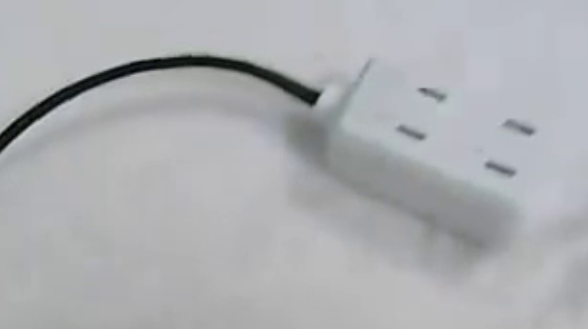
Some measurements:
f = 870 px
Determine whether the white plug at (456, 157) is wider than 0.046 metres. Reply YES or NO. NO.
